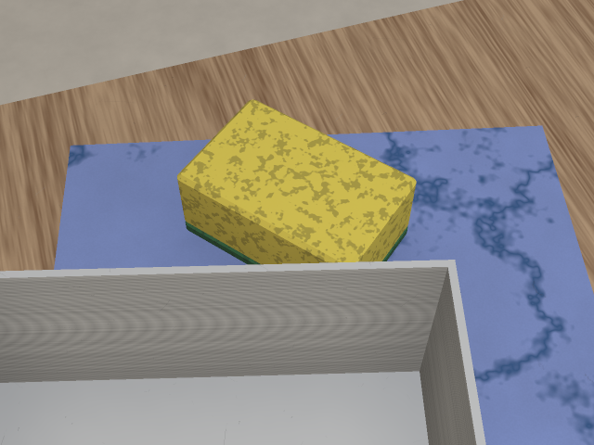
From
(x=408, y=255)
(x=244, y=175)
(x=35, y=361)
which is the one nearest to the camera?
(x=35, y=361)

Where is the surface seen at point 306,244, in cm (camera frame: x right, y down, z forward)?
(0.4, 0.9, 34.5)

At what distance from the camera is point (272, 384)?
1.147ft

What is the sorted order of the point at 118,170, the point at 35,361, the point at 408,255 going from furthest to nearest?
1. the point at 118,170
2. the point at 408,255
3. the point at 35,361

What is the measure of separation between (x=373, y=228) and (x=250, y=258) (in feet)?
0.211

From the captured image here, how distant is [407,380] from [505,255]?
0.270 feet

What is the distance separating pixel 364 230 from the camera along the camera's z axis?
349 millimetres

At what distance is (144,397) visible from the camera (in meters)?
0.346

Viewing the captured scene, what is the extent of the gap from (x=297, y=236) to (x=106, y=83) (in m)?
0.173

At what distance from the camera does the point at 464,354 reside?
0.268 metres

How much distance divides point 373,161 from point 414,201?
0.157 feet

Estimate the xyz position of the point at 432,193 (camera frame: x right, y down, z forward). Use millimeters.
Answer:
(66, -14, 412)

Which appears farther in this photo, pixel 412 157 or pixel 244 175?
pixel 412 157

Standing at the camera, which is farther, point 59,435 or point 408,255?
point 408,255

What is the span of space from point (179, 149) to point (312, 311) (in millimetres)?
153

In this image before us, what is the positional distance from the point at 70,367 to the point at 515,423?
18.3cm

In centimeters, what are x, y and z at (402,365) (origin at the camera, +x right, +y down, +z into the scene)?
(4.4, 6.0, 34.8)

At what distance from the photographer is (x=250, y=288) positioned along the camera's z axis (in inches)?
11.60

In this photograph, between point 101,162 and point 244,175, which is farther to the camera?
point 101,162

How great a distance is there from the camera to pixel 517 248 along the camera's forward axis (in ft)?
1.289

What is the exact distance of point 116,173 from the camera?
1.375 feet

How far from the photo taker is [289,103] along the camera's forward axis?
450 millimetres

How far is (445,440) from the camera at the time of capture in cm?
30.0
